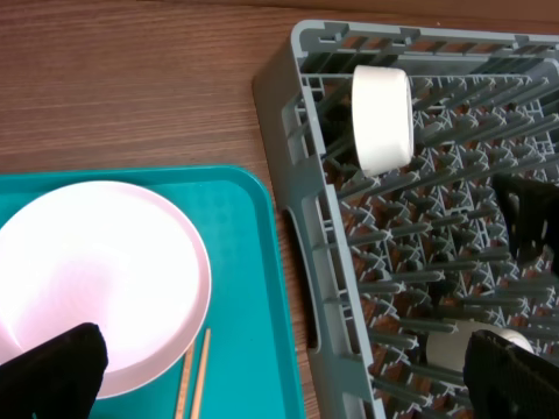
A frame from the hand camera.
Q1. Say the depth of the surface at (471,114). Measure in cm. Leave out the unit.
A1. 54.6

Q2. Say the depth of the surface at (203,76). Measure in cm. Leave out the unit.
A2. 42.4

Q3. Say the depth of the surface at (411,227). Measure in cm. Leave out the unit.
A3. 45.7

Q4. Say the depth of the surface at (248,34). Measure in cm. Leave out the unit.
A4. 45.5

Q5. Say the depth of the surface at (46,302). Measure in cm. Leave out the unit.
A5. 32.7

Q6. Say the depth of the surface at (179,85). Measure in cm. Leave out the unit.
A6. 41.2

